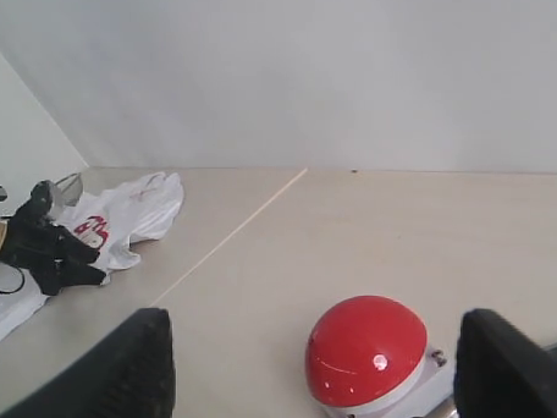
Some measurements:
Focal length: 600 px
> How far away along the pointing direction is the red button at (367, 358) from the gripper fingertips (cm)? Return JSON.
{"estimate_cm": 22.0}
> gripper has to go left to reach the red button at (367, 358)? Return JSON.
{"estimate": false}
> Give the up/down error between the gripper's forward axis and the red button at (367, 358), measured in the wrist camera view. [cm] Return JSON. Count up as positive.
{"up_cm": -16.8}
